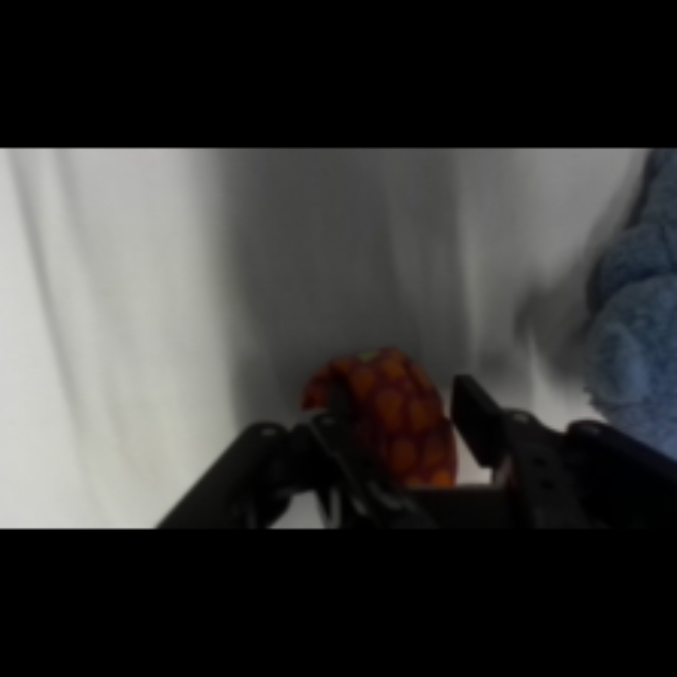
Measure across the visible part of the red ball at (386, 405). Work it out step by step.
Actual size ≈ 6.0 cm
Opposite edges: (331, 362), (455, 459)
Size in the image = √((455 - 331)² + (459 - 362)²) = 157 px
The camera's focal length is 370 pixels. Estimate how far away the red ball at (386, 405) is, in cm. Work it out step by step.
Distance from the camera = focal length · actual size / size in the image = 370 · 6.0 / 157 = 14.1 cm
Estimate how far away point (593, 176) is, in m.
0.171
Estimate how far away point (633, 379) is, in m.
0.123
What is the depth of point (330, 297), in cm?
17.2
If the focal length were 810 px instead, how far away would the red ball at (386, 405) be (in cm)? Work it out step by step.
Distance from the camera = focal length · actual size / size in the image = 810 · 6.0 / 157 = 31.0 cm
